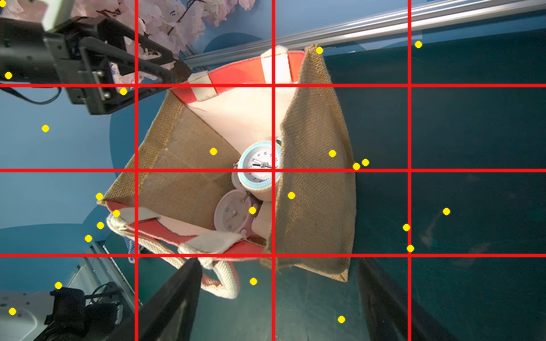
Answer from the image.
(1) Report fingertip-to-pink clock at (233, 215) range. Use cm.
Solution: 26.0 centimeters
